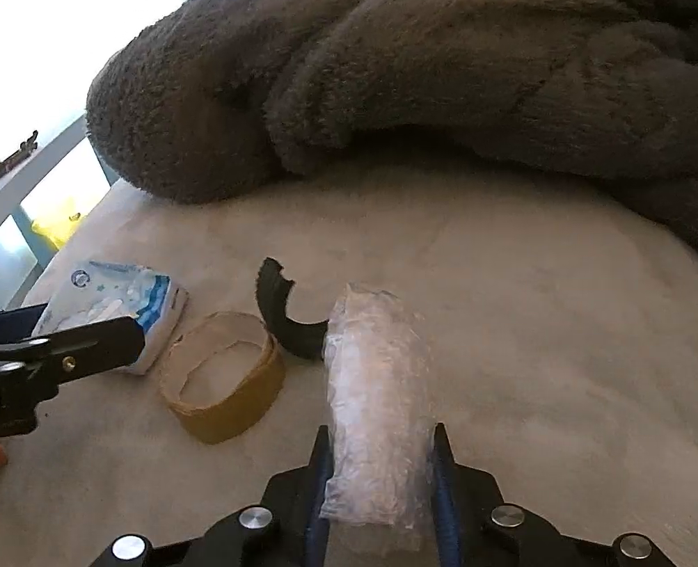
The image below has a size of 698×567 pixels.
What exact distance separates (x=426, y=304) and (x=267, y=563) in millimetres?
136

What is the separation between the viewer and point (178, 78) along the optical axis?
0.673ft

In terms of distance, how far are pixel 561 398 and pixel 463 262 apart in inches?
3.32

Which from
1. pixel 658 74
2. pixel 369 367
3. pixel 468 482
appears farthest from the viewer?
pixel 658 74

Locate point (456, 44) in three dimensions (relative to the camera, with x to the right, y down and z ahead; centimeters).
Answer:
(4.7, -11.3, 17.2)

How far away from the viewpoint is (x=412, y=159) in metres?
0.277

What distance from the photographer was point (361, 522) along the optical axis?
84mm

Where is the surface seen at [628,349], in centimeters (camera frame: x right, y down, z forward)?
(11.4, 2.5, 14.7)

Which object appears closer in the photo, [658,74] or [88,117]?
[658,74]

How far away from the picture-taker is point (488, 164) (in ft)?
0.859

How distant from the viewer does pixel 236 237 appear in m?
0.243

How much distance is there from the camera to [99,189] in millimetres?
1177

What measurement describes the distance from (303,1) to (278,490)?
23.4 centimetres

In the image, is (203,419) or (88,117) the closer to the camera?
(203,419)

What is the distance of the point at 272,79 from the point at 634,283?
21.2cm

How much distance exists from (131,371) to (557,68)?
248 mm

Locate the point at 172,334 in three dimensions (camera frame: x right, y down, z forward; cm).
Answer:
(-8.5, 2.3, 19.1)

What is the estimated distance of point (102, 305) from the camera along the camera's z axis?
0.191 meters

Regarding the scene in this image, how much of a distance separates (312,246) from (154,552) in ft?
0.582

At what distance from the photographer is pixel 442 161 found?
0.890 ft

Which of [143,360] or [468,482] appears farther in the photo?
[143,360]

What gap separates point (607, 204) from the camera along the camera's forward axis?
0.719 feet

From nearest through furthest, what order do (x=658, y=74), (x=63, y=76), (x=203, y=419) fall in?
(x=203, y=419)
(x=658, y=74)
(x=63, y=76)
